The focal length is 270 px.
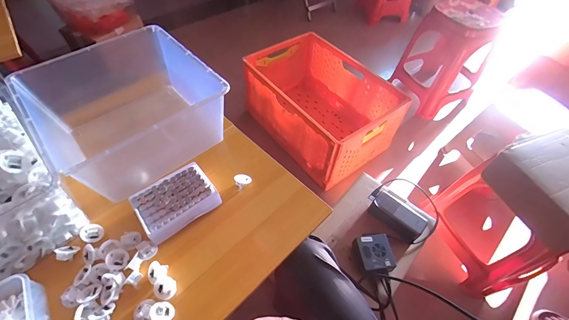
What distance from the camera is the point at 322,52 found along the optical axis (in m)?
1.18

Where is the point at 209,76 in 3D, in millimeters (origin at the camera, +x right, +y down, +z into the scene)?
(-146, -162, 529)

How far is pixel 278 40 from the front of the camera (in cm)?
185.6

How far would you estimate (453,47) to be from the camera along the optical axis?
107.0 centimetres

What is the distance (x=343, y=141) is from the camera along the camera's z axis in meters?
0.86

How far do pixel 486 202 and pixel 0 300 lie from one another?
123.8 centimetres

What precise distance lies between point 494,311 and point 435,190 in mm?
422

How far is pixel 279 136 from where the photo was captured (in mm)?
1171

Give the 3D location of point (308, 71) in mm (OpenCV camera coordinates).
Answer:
(113, -415, 1283)

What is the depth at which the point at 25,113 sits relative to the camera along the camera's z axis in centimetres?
43.8

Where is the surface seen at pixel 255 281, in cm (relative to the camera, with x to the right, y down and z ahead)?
(-5.0, 20.5, 45.9)

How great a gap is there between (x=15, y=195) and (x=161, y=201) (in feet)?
0.64

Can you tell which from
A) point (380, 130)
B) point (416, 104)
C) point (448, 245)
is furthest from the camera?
point (416, 104)

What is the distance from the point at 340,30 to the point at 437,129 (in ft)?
2.93

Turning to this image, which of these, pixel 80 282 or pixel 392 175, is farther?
pixel 392 175

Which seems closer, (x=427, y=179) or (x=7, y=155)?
(x=7, y=155)

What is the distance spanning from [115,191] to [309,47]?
3.258ft

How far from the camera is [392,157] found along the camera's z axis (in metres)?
1.20

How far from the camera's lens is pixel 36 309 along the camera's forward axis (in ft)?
1.26

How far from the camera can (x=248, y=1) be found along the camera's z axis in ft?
6.30

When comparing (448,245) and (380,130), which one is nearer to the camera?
(448,245)

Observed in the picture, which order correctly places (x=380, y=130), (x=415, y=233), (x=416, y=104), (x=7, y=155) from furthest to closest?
(x=416, y=104), (x=380, y=130), (x=415, y=233), (x=7, y=155)

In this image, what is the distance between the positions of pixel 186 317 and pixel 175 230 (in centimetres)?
13.5
